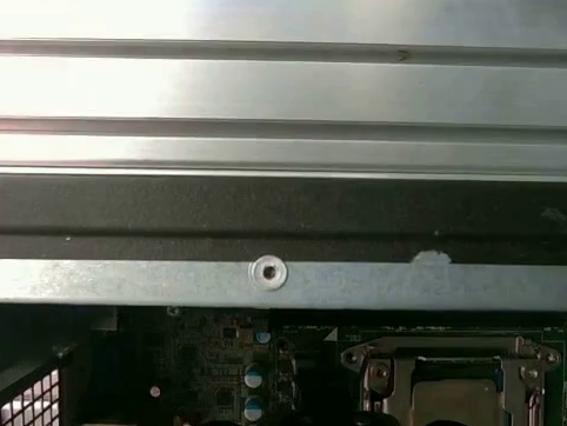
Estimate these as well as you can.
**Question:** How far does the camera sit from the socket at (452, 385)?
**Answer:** Roughly 20.8 cm from the viewpoint.

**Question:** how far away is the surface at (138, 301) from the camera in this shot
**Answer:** It's about 6.7 cm away.

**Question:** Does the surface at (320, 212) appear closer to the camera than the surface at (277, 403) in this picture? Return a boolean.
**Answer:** True

